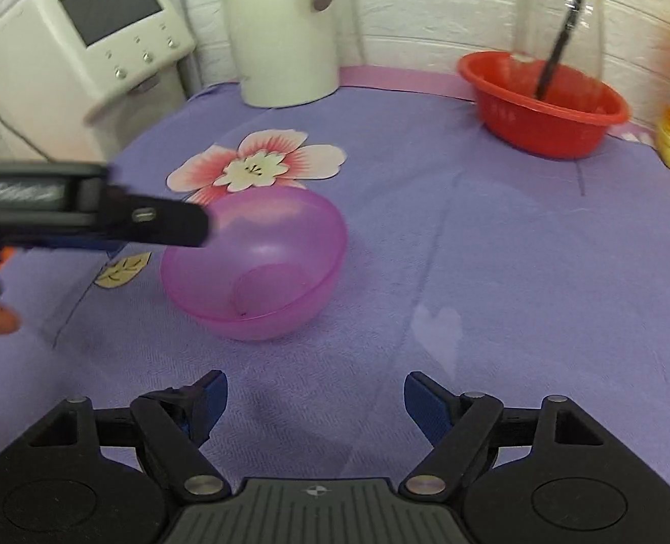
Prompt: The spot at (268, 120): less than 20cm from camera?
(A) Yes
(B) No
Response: (B)

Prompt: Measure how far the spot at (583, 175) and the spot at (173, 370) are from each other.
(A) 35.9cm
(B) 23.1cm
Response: (A)

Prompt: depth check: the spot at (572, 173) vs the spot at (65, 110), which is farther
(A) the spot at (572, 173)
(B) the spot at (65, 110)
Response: (B)

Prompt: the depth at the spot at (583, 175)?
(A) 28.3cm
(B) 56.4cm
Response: (A)

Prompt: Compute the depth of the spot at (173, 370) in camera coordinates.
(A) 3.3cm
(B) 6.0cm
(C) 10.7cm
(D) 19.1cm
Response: (D)

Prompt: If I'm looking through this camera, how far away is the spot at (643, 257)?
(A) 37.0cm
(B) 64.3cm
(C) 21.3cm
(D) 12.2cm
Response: (C)

